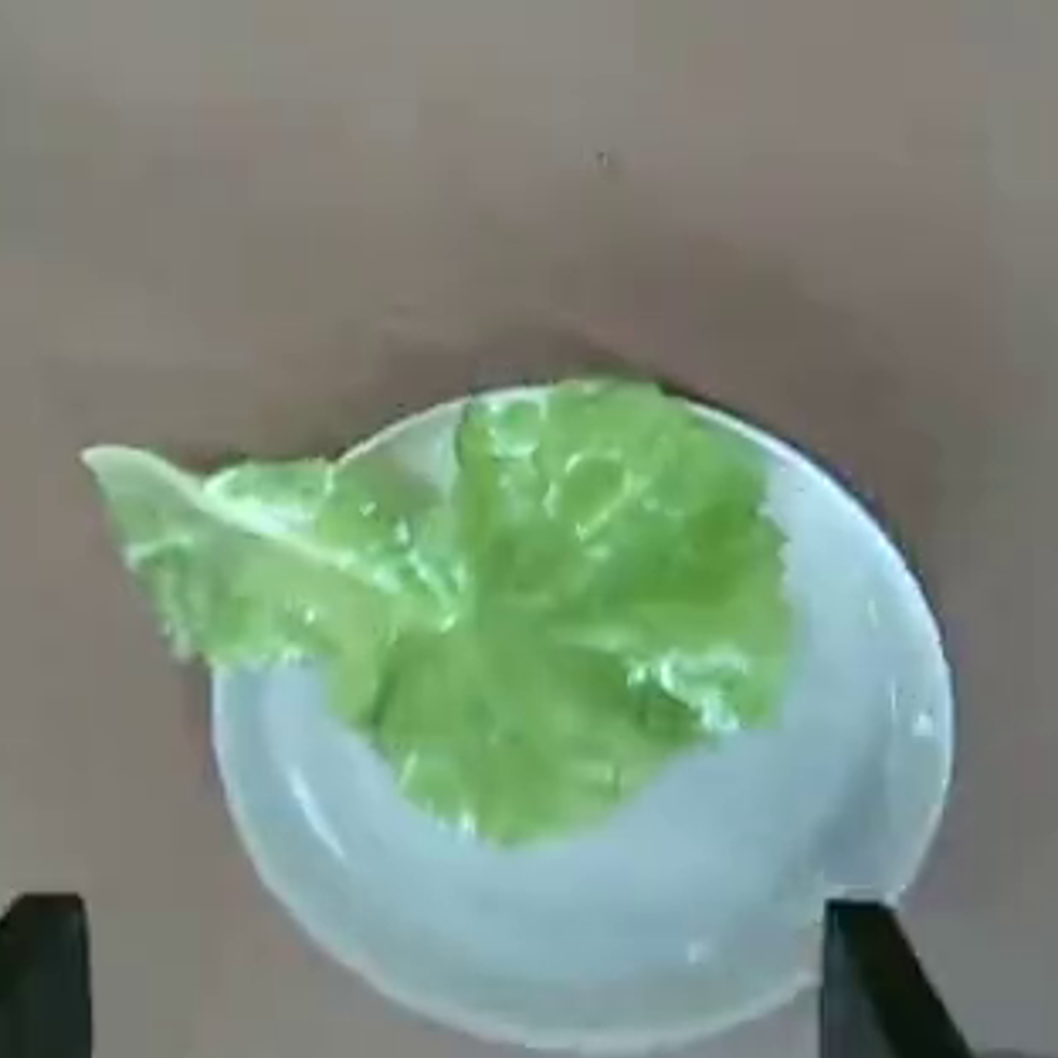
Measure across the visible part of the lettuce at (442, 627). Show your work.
Actual size ≈ 14.1 cm
Edges: (209, 659), (780, 581)
Size in pixels = √((780 - 209)² + (659 - 581)²) = 576 px
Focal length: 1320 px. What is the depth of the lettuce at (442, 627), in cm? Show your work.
Depth = focal length · actual size / size in pixels = 1320 · 14.1 / 576 = 32.3 cm
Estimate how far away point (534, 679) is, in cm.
32.8
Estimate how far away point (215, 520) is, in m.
0.309
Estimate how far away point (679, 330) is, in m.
0.310
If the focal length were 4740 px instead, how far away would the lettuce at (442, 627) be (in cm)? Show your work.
Depth = focal length · actual size / size in pixels = 4740 · 14.1 / 576 = 116.0 cm
